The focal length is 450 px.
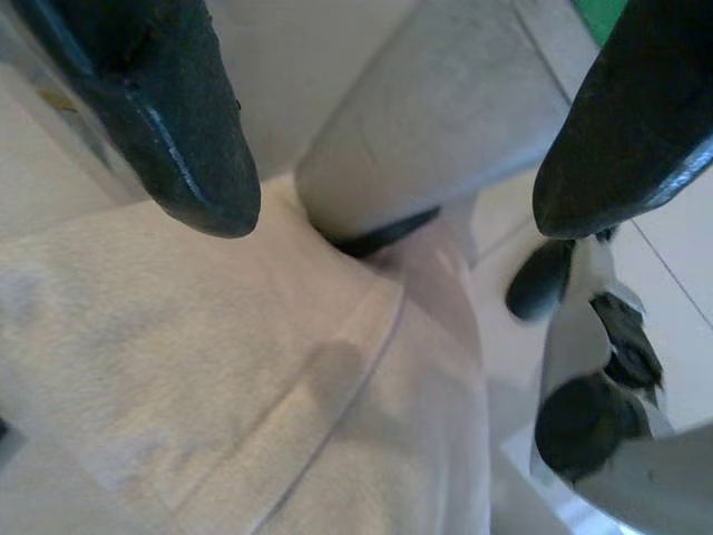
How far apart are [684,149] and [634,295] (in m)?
0.47

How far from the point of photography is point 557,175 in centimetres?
9.3

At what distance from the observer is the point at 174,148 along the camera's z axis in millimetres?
66

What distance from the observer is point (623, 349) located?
1.232 ft

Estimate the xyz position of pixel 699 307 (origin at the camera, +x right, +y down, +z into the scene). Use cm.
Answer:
(47.4, 6.1, 61.3)

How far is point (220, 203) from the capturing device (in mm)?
82

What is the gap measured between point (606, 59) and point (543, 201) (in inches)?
1.28

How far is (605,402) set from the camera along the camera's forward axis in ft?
1.05

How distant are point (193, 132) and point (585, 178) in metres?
0.07

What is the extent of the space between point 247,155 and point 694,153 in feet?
0.25

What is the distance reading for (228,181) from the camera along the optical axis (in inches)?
3.25

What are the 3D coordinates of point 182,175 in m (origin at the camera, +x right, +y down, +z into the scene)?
(-0.027, -0.014, 0.070)

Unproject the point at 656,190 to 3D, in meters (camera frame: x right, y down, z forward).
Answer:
(0.050, -0.012, 0.073)

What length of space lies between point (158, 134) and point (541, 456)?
35.4 cm

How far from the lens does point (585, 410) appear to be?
327 millimetres

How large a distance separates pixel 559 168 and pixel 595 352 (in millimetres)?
334

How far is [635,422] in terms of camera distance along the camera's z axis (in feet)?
1.00

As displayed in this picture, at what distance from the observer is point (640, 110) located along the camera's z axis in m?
0.07
